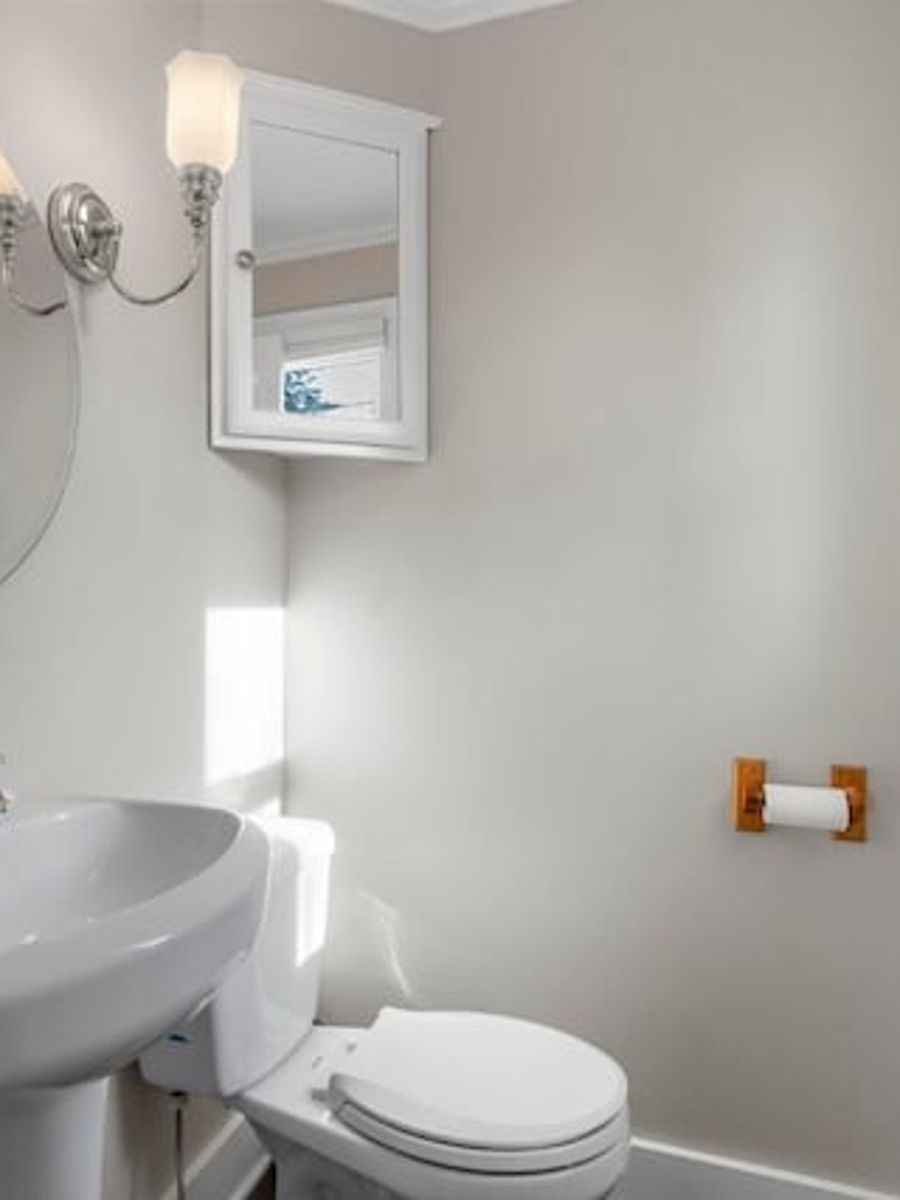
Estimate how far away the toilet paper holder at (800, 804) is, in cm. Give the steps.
Opposite edges: (731, 792), (869, 804)
Physical size ≈ 25.0 cm
Size in pixels = sqrt((869 - 731)^2 + (804 - 792)^2) = 139 px
Focal length ≈ 900 px
Distance from the camera = focal length * physical size / size in pixels = 900 * 25.0 / 139 = 161.9 cm
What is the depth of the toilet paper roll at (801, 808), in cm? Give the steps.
Opposite edges: (762, 805), (850, 810)
Physical size ≈ 15.4 cm
Size in pixels = sqrt((850 - 762)^2 + (810 - 805)^2) = 88 px
Distance from the camera = focal length * physical size / size in pixels = 900 * 15.4 / 88 = 157.5 cm
